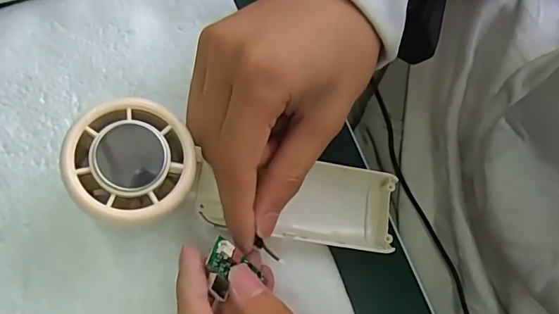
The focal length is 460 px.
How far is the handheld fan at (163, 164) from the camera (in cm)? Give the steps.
Endpoints: (61, 154), (394, 190)
Real span ≈ 16.4 cm
Span in pixels = √((394 - 61)² + (190 - 154)²) = 335 px
Depth = focal length × real span / span in pixels = 460 × 16.4 / 335 = 22.5 cm
